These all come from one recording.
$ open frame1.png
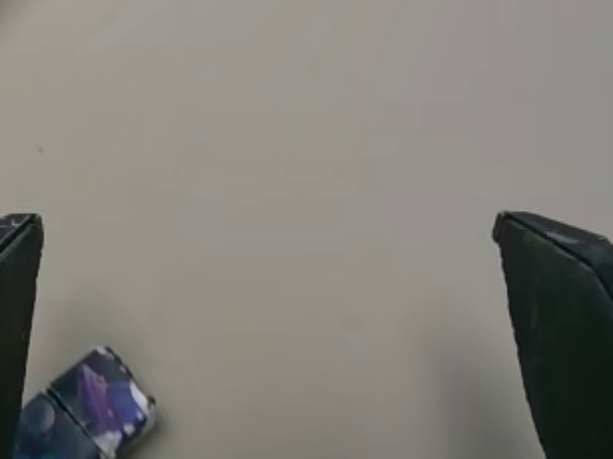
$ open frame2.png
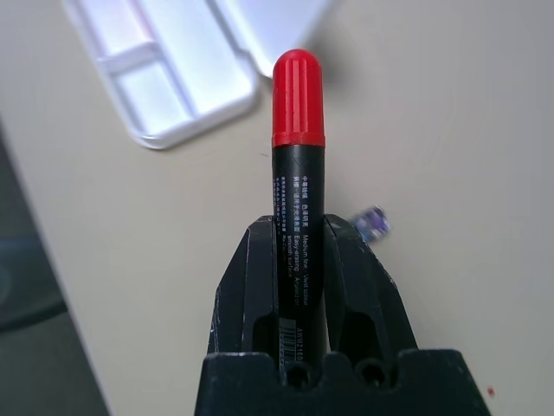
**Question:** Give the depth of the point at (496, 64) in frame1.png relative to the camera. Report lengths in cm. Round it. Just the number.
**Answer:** 23

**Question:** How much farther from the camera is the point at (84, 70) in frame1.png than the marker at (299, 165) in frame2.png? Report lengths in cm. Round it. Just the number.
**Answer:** 6

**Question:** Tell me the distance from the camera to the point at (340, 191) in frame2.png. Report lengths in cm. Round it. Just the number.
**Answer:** 23

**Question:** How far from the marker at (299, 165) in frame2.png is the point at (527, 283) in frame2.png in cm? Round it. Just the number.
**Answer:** 21

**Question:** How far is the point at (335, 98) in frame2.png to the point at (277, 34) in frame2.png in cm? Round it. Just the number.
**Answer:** 6

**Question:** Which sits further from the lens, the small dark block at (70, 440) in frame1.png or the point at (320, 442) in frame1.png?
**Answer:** point at (320, 442) in frame1.png

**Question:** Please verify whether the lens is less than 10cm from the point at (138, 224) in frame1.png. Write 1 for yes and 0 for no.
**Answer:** 0

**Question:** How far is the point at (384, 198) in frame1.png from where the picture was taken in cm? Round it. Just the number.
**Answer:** 19

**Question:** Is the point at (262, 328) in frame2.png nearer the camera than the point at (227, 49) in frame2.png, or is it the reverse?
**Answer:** point at (262, 328) in frame2.png

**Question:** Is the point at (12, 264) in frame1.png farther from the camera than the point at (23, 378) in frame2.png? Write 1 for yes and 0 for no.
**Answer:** 0

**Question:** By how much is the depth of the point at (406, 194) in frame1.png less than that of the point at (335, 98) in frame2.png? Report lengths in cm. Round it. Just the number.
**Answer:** 5

